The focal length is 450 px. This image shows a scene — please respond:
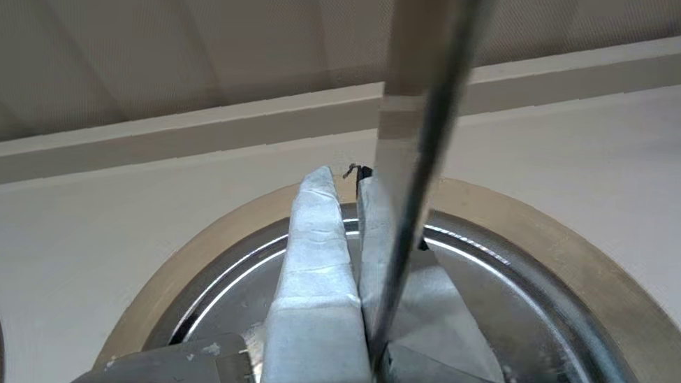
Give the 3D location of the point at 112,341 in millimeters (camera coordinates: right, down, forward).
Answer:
(-119, 78, 225)

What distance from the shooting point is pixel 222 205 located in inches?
10.97

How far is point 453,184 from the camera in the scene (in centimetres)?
27.4

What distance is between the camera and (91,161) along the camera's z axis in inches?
11.59

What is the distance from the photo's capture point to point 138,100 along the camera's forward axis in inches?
11.84

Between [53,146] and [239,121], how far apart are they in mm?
123

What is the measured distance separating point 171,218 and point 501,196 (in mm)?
200

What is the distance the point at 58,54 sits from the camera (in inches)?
10.42

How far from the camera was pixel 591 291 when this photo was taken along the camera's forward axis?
229mm

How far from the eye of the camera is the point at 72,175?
300 millimetres

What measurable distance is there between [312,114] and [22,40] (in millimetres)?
177

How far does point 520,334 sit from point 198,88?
24.1 cm

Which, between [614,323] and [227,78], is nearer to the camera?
[614,323]

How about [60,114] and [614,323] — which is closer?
[614,323]

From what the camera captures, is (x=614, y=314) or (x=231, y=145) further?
(x=231, y=145)

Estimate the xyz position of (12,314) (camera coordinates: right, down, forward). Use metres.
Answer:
(-0.187, 0.070, 0.244)

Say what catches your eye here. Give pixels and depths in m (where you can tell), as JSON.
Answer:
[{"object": "lid", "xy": [492, 312], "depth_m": 0.228}, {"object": "ladle handle", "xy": [423, 88]}]

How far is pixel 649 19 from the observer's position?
11.55 inches
